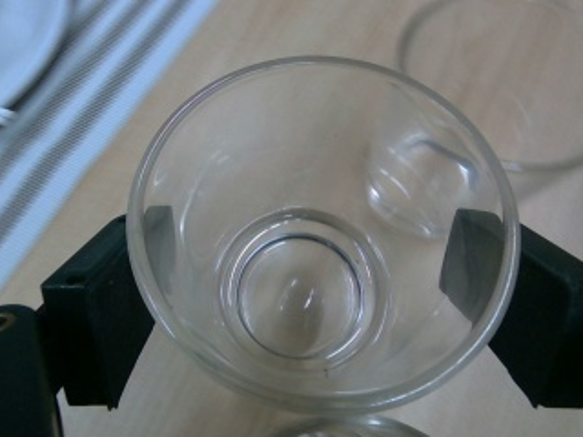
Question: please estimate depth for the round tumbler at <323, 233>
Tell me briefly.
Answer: 16.5 centimeters.

